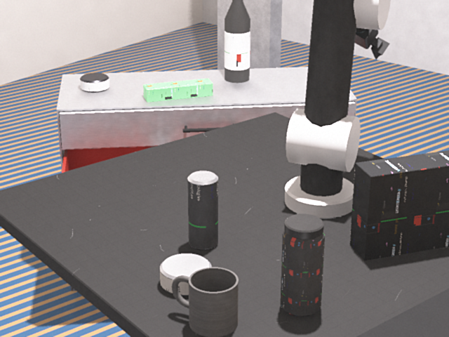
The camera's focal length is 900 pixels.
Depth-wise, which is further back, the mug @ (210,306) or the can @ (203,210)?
the can

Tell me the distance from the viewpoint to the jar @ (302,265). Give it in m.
1.36 m

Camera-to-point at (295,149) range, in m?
1.68 m

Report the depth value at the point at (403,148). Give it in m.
3.74 m

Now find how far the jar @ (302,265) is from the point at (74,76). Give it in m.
1.56 m

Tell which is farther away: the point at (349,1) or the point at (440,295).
the point at (349,1)

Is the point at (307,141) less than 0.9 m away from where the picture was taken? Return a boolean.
false

